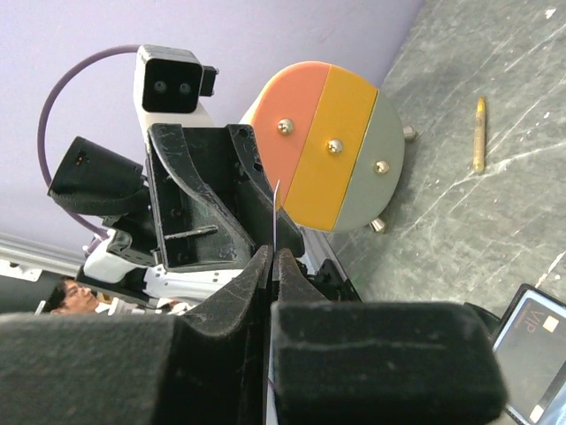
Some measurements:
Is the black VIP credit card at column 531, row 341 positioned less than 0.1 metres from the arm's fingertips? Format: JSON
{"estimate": false}
